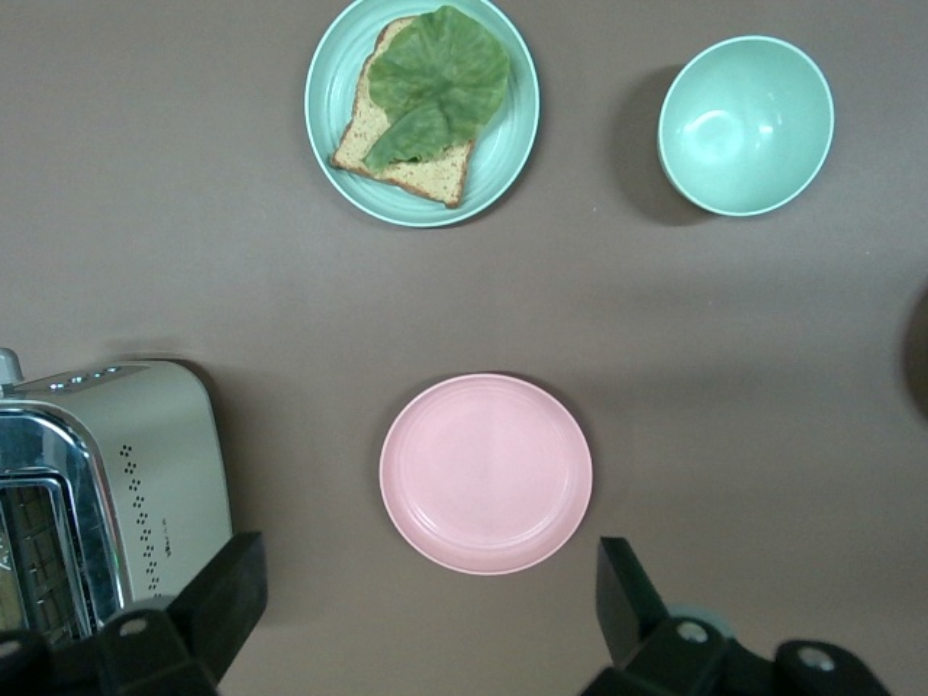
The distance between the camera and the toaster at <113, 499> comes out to 39 cm.
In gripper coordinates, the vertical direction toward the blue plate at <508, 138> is up.
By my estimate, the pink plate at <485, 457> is 54 cm from the camera.
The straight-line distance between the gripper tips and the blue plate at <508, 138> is 41 cm.
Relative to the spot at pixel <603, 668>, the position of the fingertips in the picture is higher.
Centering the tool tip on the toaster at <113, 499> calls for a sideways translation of 24 cm left.
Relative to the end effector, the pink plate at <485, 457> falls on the right.
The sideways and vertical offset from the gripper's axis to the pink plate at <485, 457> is 3 cm right and 7 cm down.
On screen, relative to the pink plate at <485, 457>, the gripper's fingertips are lower.
